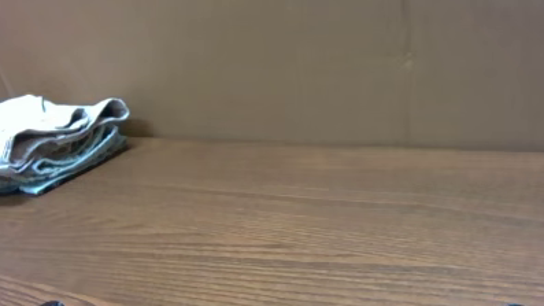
line length the spot at pixel x=525, y=271 to the spot at pixel x=151, y=32 (inches): 24
the spot at pixel x=525, y=271 camera depth (inches): 14
the spot at pixel x=281, y=260–the spot at pixel x=269, y=121 distance (inches): 12
viewer distance to the spot at pixel x=281, y=260 (inches): 17
farther of the spot at pixel x=474, y=15 and the spot at pixel x=151, y=32: spot at pixel x=151, y=32
farther from lens, the spot at pixel x=269, y=121 or the spot at pixel x=192, y=191: spot at pixel x=269, y=121
